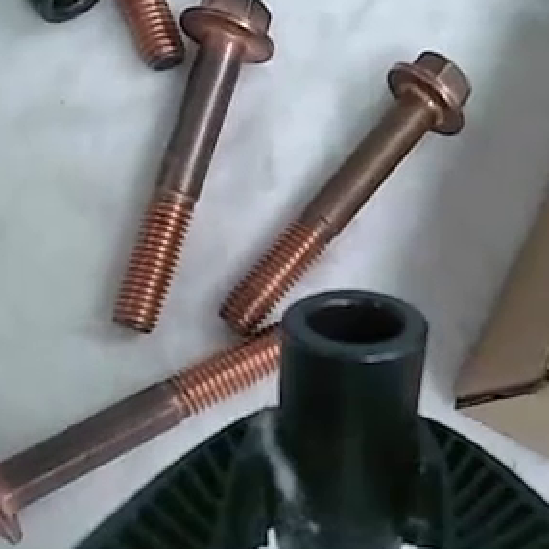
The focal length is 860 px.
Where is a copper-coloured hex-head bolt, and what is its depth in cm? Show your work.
Location: (432, 91)
Edge pixels: (225, 300), (457, 68)
Span in pixels = √((457 − 225)² + (300 − 68)²) = 328 px
Actual span ≈ 8.0 cm
Distance = focal length × actual span / span in pixels = 860 × 8.0 / 328 = 21.0 cm
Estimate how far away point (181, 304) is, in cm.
20.3
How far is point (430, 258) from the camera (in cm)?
22.1
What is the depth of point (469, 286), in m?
0.22
